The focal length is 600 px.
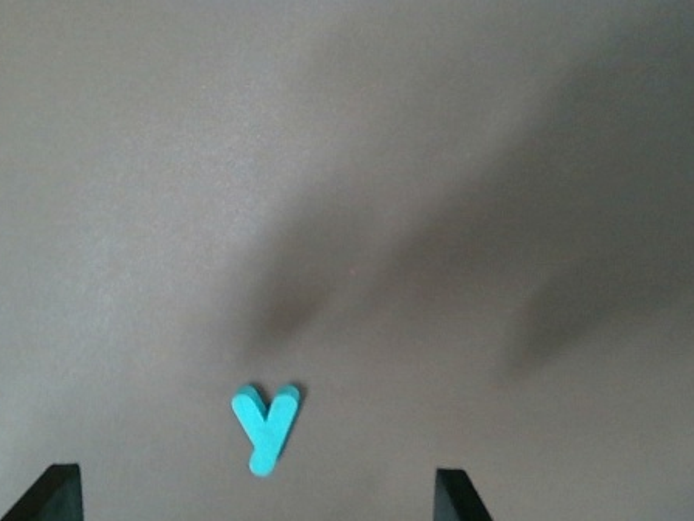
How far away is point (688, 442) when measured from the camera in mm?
214

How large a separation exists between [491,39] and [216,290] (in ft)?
0.399

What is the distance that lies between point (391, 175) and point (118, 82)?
9.6 cm

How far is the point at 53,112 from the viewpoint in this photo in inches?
7.78

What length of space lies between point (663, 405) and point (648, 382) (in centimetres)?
1.0

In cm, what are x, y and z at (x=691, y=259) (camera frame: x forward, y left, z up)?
(19.9, -11.0, 0.0)

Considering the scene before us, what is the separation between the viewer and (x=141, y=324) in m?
0.215

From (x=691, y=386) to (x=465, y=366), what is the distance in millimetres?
75

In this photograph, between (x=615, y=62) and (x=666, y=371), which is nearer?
(x=615, y=62)

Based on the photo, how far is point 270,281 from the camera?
208 millimetres

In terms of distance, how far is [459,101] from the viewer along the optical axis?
0.625 feet

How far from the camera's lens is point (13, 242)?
8.26 inches

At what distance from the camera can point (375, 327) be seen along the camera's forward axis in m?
0.210

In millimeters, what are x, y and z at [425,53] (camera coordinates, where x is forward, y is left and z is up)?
(187, -24, 64)

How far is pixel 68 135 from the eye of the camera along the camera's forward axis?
0.654 feet

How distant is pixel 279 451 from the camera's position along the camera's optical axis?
0.222 metres

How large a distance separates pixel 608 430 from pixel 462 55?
13.7 centimetres

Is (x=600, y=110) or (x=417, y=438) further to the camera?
(x=417, y=438)

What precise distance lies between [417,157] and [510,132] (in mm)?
30

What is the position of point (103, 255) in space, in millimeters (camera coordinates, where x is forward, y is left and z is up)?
(209, 88, 2)

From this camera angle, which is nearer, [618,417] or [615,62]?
[615,62]
